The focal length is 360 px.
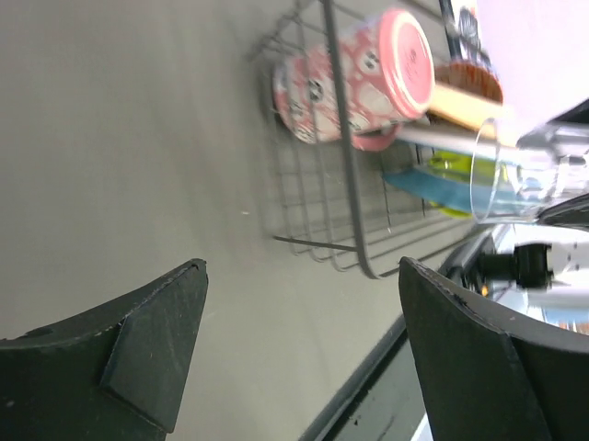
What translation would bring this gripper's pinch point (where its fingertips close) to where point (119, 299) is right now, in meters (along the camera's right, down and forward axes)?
(-0.051, 0.003, -0.049)

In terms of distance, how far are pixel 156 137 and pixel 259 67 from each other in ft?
0.460

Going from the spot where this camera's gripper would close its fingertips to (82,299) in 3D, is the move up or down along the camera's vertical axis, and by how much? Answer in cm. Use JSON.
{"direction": "down", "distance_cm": 3.1}

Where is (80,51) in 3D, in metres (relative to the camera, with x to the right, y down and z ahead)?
(-0.147, -0.114, 0.240)

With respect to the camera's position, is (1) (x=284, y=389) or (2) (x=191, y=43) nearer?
(2) (x=191, y=43)

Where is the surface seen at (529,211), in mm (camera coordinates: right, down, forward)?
(166, -7, 256)

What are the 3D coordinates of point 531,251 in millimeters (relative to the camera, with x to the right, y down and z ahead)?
(424, 55, 650)

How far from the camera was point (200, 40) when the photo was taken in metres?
0.309

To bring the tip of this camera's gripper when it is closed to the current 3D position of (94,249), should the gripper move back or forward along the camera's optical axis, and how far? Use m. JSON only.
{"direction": "forward", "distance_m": 0.086}

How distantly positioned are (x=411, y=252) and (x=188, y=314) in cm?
47.7

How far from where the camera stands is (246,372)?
0.315m

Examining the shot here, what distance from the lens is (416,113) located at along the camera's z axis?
0.940 ft

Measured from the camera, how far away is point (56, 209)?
0.222 metres

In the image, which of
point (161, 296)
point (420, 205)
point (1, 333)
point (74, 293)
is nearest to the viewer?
point (161, 296)

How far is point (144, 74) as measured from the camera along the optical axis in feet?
0.887

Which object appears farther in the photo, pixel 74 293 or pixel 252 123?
pixel 252 123

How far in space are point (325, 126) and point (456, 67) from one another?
280 millimetres

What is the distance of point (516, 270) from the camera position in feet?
2.221

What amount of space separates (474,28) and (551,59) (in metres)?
0.181

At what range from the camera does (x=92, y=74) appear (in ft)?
0.800

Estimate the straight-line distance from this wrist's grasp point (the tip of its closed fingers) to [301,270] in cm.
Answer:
22.8

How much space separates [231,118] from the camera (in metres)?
0.326

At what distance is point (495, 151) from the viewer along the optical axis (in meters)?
0.251

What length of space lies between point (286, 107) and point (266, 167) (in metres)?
0.060

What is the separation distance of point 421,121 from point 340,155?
0.099m

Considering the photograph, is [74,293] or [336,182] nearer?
[74,293]

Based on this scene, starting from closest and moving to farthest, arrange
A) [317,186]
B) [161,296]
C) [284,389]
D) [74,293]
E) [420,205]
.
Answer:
[161,296] < [74,293] < [284,389] < [317,186] < [420,205]
